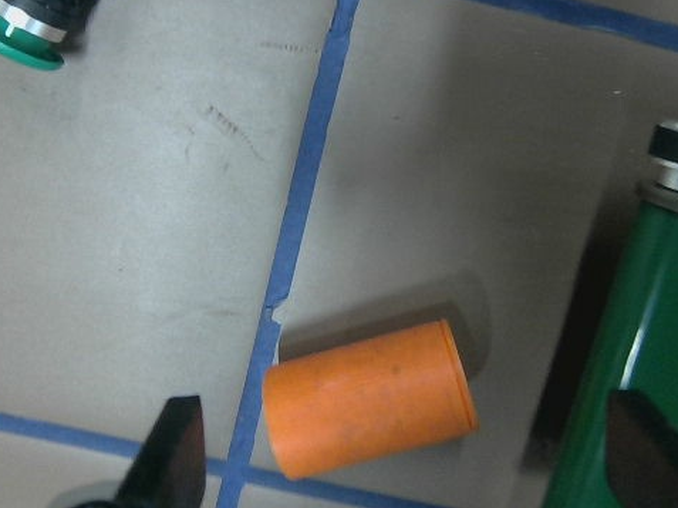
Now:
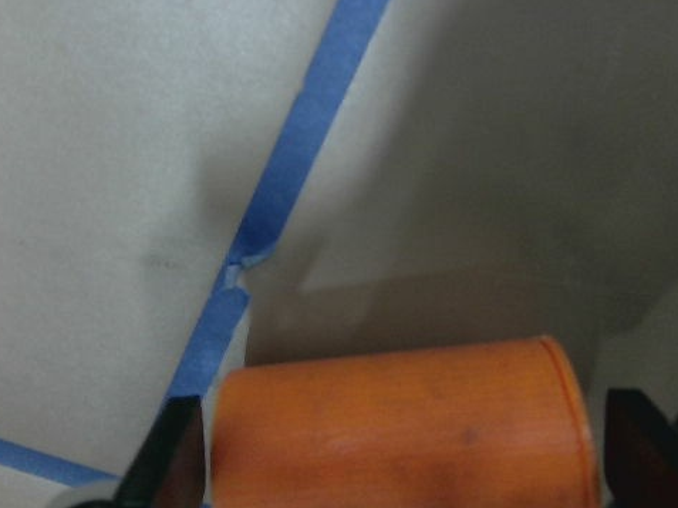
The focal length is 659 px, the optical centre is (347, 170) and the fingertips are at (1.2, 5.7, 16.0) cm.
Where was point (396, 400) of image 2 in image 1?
[357, 359]
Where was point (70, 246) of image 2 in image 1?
[178, 312]
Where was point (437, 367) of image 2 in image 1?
[379, 340]
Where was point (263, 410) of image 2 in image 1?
[287, 379]
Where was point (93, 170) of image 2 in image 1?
[186, 266]
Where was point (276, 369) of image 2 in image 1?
[296, 358]
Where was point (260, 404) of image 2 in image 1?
[288, 373]
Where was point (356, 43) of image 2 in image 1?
[310, 176]
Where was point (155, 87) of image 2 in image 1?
[214, 217]
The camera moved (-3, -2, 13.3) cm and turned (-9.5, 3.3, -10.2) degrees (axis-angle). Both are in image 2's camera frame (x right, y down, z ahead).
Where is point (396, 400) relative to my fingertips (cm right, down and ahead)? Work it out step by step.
Same point in image 1: (357, 359)
Lens distortion: small
Without the rotation = (357, 359) rotated by (9.5, -3.3, 10.2) degrees = (296, 241)
Parallax in y = 241 - 400 = -159 px
Pixels from centre = 241 - 170 = 71 px
Depth = (focal length × move down - pixels from centre × move ahead) / parallax = (659 × (-2) - 71 × 13.3) / (-159) = (-1318 - 944.3) / (-159) = -2262.3 / (-159) = 14.2 cm
Right of the camera = (x - centre x) × depth / focal length = (396 - 347) × 14.2 / 659 = 1.1 cm
Down from the camera = (y - centre y) × depth / focal length = (400 - 170) × 14.2 / 659 = 5.0 cm
From the fingertips = (right, down, depth) - fingertips = (1.1, 5.0, 14.2) - (1.2, 5.7, 16.0) = (-0.1, -0.7, -1.8) cm
Between the fingers? maybe
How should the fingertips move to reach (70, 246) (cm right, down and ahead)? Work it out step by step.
Same point in image 1: (178, 312)
Lens distortion: small
Without the rotation = (178, 312) rotated by (9.5, -3.3, 10.2) degrees = (127, 167)
Parallax in y = 167 - 246 = -79 px
Pixels from centre = 167 - 170 = -3 px
Depth = (focal length × move down - pixels from centre × move ahead) / parallax = (659 × (-2) - (-3) × 13.3) / (-79) = (-1318 - (-39.9)) / (-79) = -1278.1 / (-79) = 16.2 cm
Right of the camera = (x - centre x) × depth / focal length = (70 - 347) × 16.2 / 659 = -6.8 cm
Down from the camera = (y - centre y) × depth / focal length = (246 - 170) × 16.2 / 659 = 1.9 cm
From the fingertips = (right, down, depth) - fingertips = (-6.8, 1.9, 16.2) - (1.2, 5.7, 16.0) = (-8.0, -3.8, 0.2) cm
Between the fingers? no
